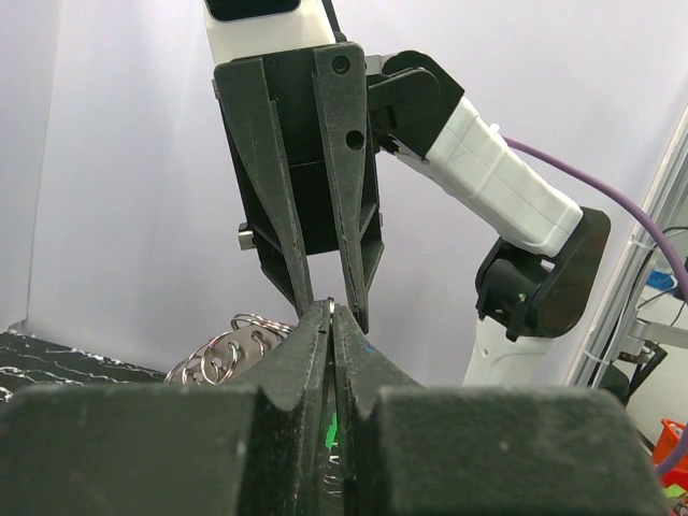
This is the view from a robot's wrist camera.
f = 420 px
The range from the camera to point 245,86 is 17.8 cm.
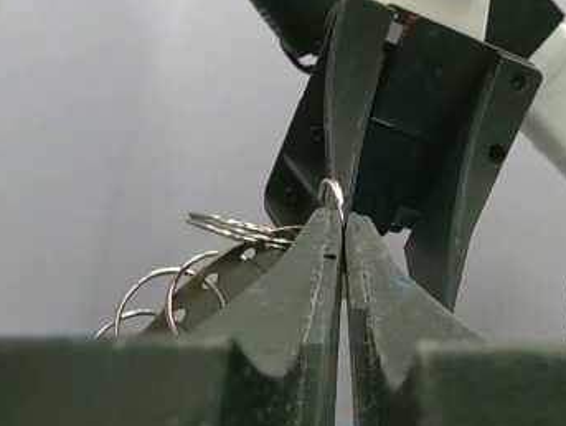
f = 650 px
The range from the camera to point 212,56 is 77.4 cm.
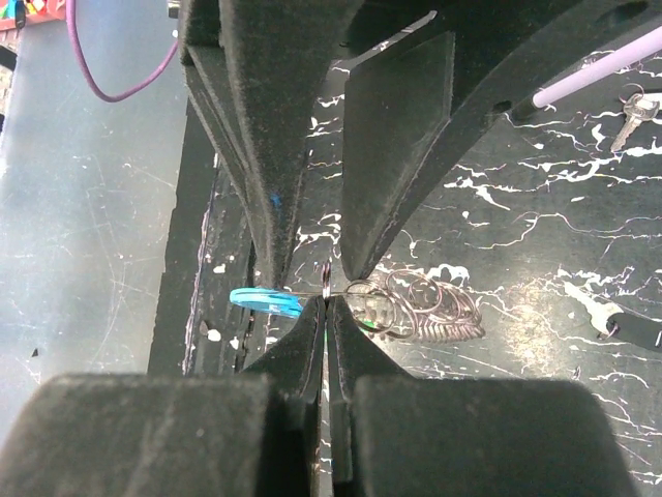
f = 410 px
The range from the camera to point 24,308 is 58.1 cm.
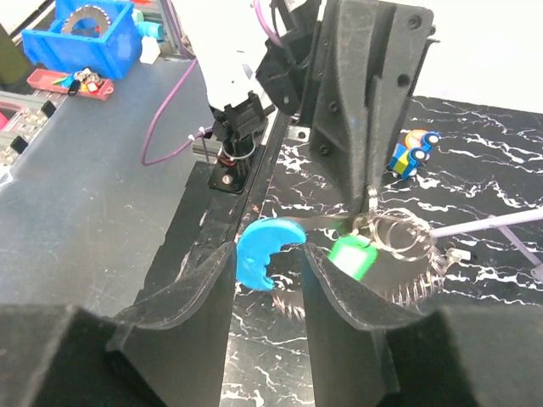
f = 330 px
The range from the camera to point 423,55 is 19.5 cm.
